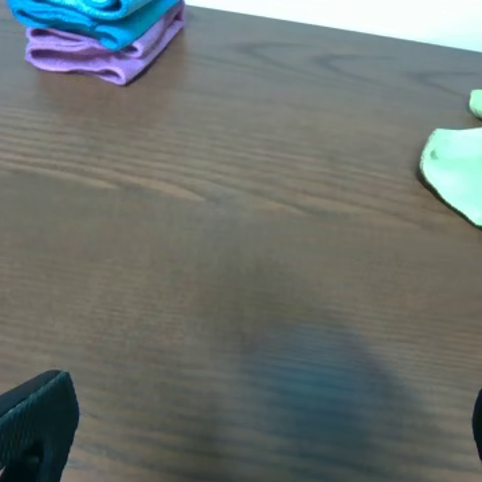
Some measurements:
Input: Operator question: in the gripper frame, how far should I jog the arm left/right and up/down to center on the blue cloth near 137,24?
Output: left: 0.122 metres / up: 0.077 metres
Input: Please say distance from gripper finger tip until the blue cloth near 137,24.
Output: ~0.394 metres
